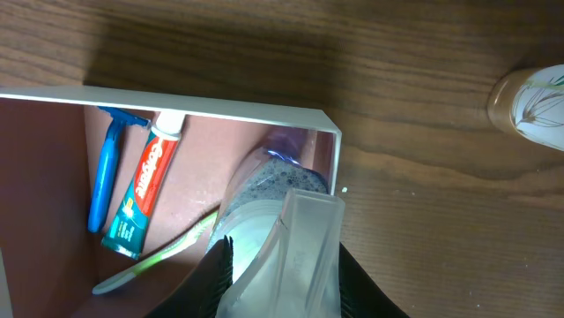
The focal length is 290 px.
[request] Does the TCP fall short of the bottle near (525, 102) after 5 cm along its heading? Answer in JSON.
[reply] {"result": true}
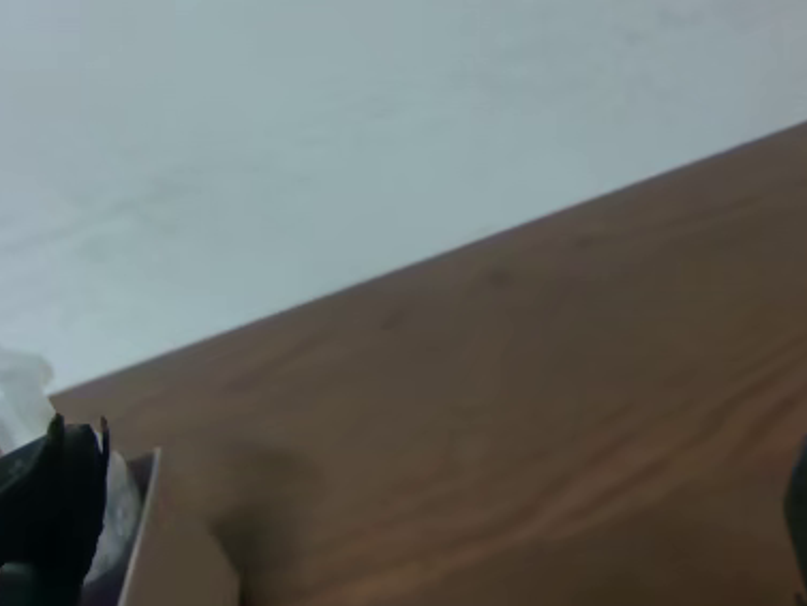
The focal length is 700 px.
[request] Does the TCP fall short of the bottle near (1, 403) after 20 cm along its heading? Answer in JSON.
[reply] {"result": false}
